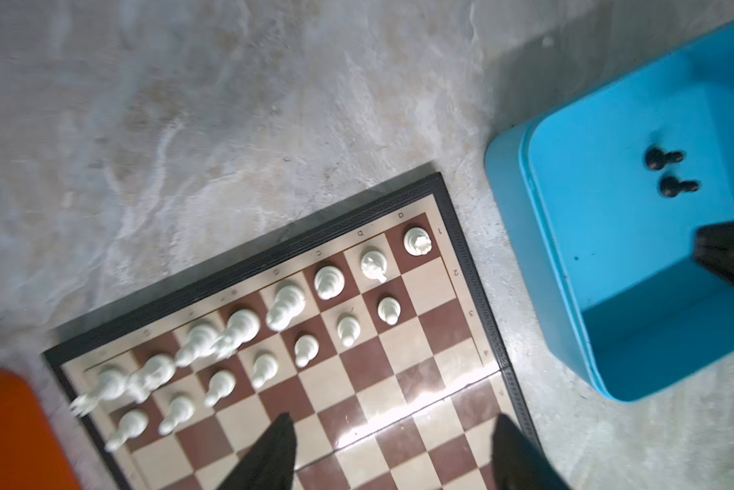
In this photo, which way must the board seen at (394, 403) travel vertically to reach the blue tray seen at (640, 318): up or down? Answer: up
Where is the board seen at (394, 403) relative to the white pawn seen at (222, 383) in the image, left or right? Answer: right
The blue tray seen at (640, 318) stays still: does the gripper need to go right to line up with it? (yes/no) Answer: yes
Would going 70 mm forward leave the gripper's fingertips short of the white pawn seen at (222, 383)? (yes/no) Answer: yes
